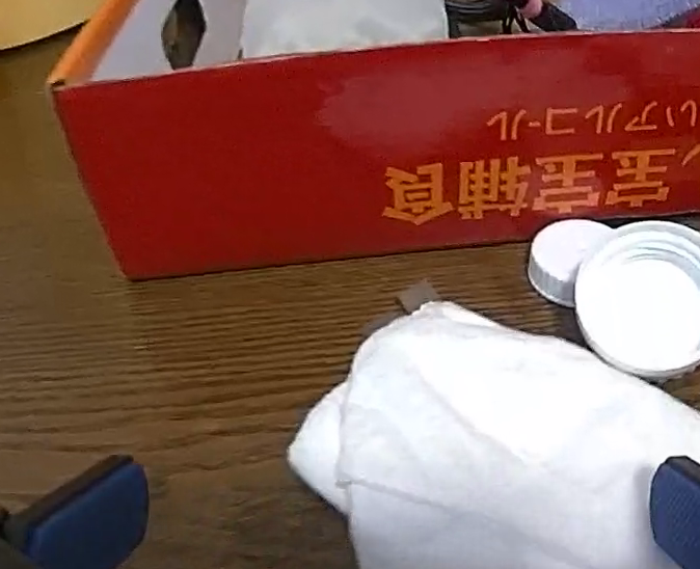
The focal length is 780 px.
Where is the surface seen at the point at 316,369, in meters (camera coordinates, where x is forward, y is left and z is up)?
(0.208, 0.009, -0.023)

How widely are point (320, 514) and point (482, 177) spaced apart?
4.06 inches

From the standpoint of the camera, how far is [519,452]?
0.515 feet

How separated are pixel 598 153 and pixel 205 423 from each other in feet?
0.43

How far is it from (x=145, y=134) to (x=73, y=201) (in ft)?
0.32

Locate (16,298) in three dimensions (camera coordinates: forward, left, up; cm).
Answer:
(24.8, 11.5, -0.5)

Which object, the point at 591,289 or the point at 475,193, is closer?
the point at 591,289

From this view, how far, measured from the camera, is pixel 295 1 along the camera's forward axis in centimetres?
23.3

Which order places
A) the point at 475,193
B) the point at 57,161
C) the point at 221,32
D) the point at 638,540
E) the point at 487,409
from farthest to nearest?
the point at 221,32 → the point at 57,161 → the point at 475,193 → the point at 487,409 → the point at 638,540

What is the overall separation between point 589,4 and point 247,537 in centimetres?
30.0

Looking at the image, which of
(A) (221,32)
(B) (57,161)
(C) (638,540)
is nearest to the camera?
(C) (638,540)

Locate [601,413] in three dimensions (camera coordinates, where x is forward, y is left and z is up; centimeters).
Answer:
(15.8, -5.4, -2.8)

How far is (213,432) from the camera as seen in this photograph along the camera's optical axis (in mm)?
196

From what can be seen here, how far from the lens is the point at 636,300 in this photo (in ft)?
0.61

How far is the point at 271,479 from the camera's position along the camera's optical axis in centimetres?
18.3

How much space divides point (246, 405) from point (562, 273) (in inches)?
3.67

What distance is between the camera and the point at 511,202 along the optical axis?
0.22 metres

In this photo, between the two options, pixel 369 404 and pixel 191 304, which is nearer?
pixel 369 404

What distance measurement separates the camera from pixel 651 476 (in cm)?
14.4

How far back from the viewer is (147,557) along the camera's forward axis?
17.0 centimetres

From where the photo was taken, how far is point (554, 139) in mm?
205

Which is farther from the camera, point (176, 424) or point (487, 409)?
point (176, 424)

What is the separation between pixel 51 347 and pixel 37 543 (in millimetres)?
135
